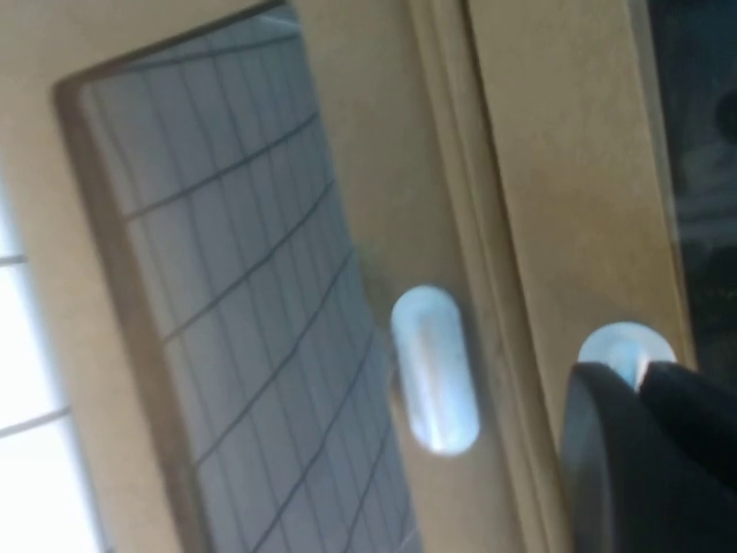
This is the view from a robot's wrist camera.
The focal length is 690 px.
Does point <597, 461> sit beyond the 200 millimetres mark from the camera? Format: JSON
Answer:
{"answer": false}
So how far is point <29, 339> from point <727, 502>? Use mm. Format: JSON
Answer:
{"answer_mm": 200}
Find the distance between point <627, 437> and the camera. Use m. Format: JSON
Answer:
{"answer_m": 0.090}
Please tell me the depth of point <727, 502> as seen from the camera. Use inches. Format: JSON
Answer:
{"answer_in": 3.0}
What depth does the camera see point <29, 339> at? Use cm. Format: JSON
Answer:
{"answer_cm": 21.7}
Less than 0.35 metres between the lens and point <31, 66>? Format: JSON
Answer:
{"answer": true}
